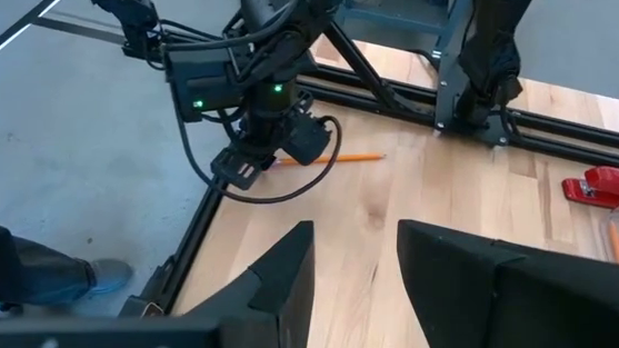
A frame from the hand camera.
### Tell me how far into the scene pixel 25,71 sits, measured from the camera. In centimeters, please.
About 171.1 cm from the camera.

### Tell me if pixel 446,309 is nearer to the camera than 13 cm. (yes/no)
Yes

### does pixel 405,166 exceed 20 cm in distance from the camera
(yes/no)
Yes

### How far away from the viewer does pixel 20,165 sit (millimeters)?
Estimated at 1436 mm.

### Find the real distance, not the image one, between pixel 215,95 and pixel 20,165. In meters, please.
Just about 1.477 m.

